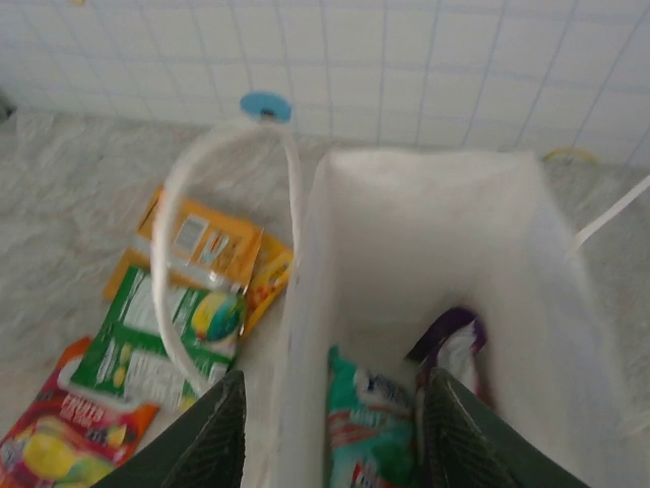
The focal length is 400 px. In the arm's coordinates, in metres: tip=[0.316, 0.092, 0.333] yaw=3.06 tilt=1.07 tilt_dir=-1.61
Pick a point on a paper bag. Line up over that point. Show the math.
Paper bag: at (427, 225)
Where the gripper would land: (364, 478)
Gap right in the image ≈ 0.053 m
Gap up in the image ≈ 0.144 m
Image right, in the arm's axes = (cos(yaw), sin(yaw)) = (cos(3.06), sin(3.06)) = (-0.997, 0.082)
Image up, in the arm's axes = (-sin(yaw), cos(yaw)) = (-0.082, -0.997)
Move = gap right × image right + gap up × image up = 0.053 × (-0.997, 0.082) + 0.144 × (-0.082, -0.997) = (-0.065, -0.139) m
Target = tip + move = (0.316, 0.092) + (-0.065, -0.139) = (0.251, -0.047) m
Distance to move = √((-0.065)² + (-0.139)²) = 0.153 m
Lined up to begin with (within 0.02 m)? 0.153 ≥ 0.02, so no
